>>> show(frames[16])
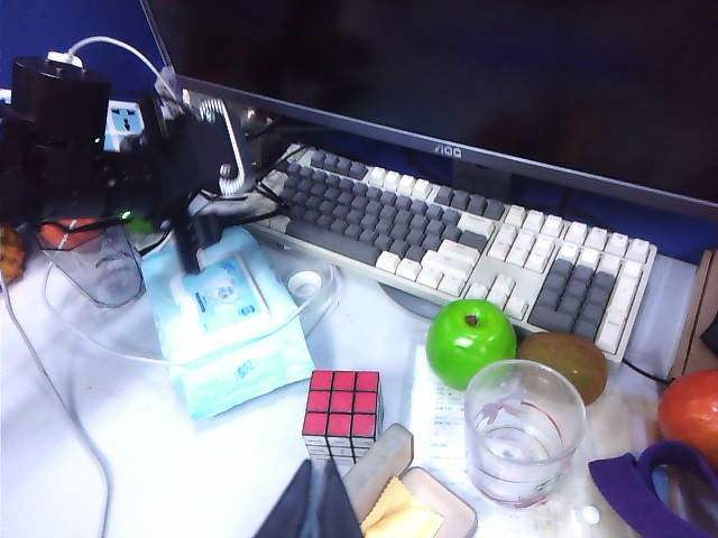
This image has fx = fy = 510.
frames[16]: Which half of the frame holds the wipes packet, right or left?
left

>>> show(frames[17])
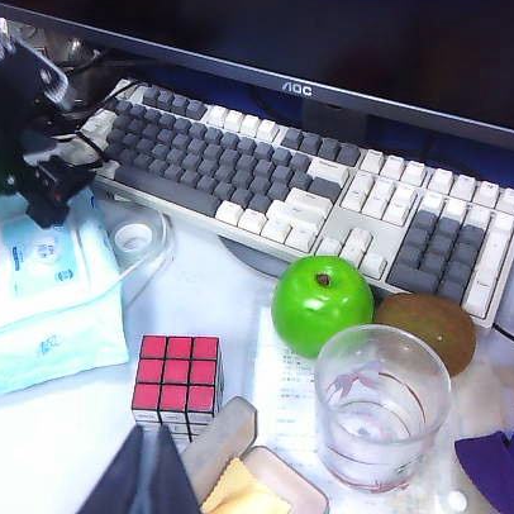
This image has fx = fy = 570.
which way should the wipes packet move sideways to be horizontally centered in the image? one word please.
right

